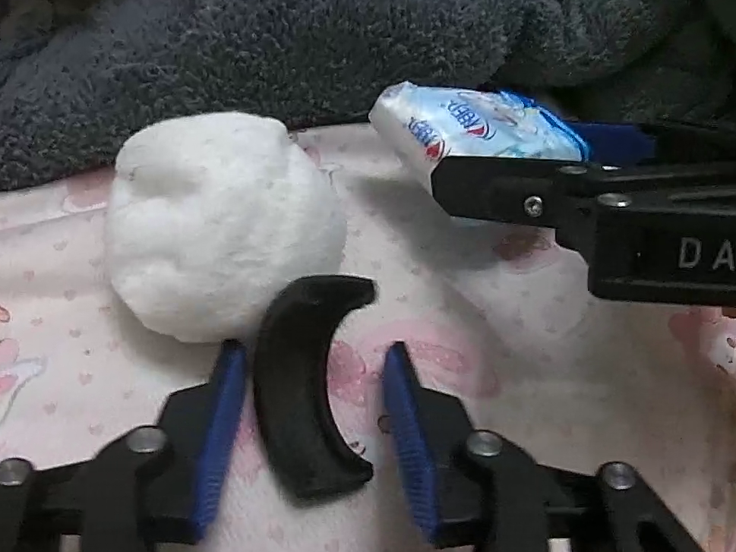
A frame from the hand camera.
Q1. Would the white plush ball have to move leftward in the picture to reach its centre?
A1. No

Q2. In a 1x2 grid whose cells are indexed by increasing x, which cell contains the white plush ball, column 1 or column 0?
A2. Column 0

